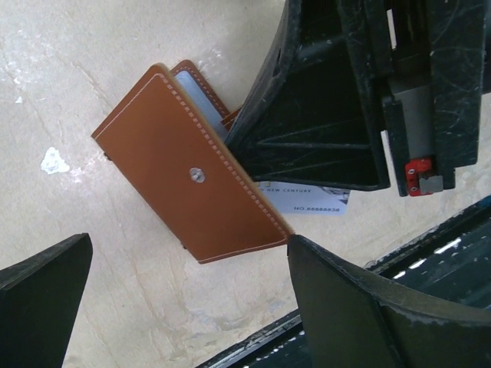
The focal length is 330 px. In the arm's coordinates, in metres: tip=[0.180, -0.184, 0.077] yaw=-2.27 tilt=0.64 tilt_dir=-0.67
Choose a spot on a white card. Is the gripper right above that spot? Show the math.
White card: at (308, 198)
Going straight down, the gripper lands at: (191, 216)
Error right in the picture ≈ 0.068 m
Error up in the picture ≈ 0.010 m
Picture right, in the arm's axes = (cos(yaw), sin(yaw)) = (cos(-2.27), sin(-2.27)) = (-0.644, -0.765)
Picture up, in the arm's axes = (-sin(yaw), cos(yaw)) = (0.765, -0.644)
Move = error right × picture right + error up × picture up = 0.068 × (-0.644, -0.765) + 0.010 × (0.765, -0.644) = (-0.036, -0.058) m
New position = tip + move = (0.180, -0.184) + (-0.036, -0.058) = (0.144, -0.242) m
Distance to move = √((-0.036)² + (-0.058)²) = 0.068 m
Lined up (within 0.02 m)? 0.068 ≥ 0.02, so no
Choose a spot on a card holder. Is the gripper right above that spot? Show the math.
Card holder: at (182, 180)
Going straight down, the gripper lands at: (191, 216)
Error right in the picture ≈ -0.004 m
Error up in the picture ≈ 0.022 m
Picture right, in the arm's axes = (cos(yaw), sin(yaw)) = (cos(-2.27), sin(-2.27)) = (-0.644, -0.765)
Picture up, in the arm's axes = (-sin(yaw), cos(yaw)) = (0.765, -0.644)
Move = error right × picture right + error up × picture up = -0.004 × (-0.644, -0.765) + 0.022 × (0.765, -0.644) = (0.019, -0.011) m
New position = tip + move = (0.180, -0.184) + (0.019, -0.011) = (0.199, -0.195) m
Distance to move = √(0.019² + (-0.011)²) = 0.022 m
Lined up (within 0.02 m)? 0.022 ≥ 0.02, so no
